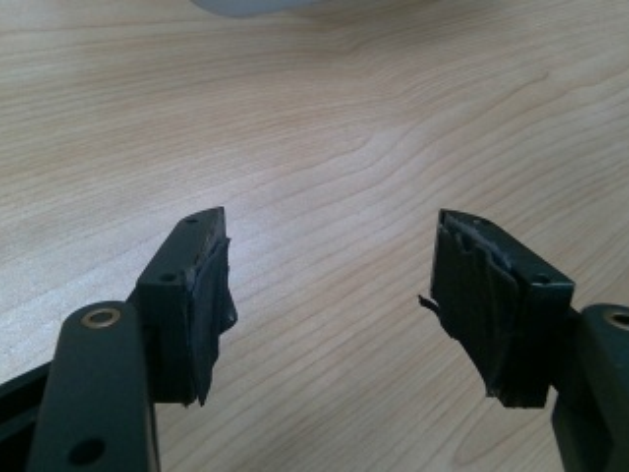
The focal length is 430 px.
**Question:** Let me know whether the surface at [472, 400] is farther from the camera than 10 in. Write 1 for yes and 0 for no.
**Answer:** 0

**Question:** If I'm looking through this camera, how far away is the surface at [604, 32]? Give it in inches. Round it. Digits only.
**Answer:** 13

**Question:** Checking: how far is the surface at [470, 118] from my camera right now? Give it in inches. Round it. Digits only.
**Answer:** 9

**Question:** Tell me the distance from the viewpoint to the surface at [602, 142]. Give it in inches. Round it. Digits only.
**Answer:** 11

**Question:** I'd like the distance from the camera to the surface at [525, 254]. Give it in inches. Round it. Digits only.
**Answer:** 3

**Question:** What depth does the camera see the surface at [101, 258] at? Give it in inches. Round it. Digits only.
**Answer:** 5

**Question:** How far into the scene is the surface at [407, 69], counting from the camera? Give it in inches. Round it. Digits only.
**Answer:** 9

